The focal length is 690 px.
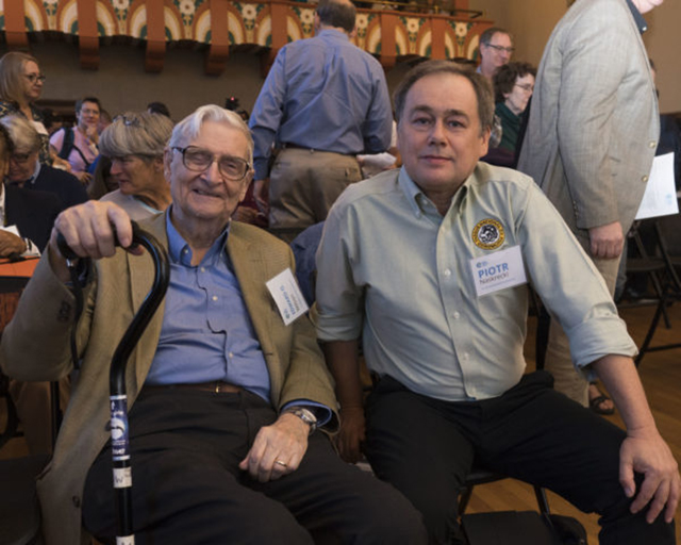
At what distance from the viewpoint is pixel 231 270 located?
171cm

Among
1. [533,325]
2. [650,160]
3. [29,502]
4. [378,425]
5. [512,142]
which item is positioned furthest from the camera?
[533,325]

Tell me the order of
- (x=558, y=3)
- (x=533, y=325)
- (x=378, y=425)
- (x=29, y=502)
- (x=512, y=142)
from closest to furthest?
(x=29, y=502), (x=378, y=425), (x=512, y=142), (x=533, y=325), (x=558, y=3)

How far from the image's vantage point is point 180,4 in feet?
35.5

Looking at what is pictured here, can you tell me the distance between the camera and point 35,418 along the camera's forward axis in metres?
2.24

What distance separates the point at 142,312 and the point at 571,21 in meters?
1.81

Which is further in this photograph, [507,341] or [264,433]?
[507,341]

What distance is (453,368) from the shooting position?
5.47ft

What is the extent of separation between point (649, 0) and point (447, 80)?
120 cm

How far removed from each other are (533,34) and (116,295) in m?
12.3

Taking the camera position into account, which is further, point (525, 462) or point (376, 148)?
point (376, 148)

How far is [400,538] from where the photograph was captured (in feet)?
4.17

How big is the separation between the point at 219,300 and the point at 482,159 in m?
2.20

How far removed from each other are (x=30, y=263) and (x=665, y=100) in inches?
341

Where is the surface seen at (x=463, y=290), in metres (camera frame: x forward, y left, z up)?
(1.67, -0.30, -0.04)

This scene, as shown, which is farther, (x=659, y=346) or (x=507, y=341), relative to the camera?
(x=659, y=346)

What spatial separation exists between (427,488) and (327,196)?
2250mm

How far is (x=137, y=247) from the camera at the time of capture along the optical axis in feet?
3.91

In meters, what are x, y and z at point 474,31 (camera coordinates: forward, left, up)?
(12.49, -2.42, 4.36)

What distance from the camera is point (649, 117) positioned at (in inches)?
89.7

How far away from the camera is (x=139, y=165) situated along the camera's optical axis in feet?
8.73

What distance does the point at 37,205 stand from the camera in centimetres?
266

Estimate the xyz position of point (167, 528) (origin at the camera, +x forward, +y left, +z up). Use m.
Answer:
(1.25, 0.31, -0.46)
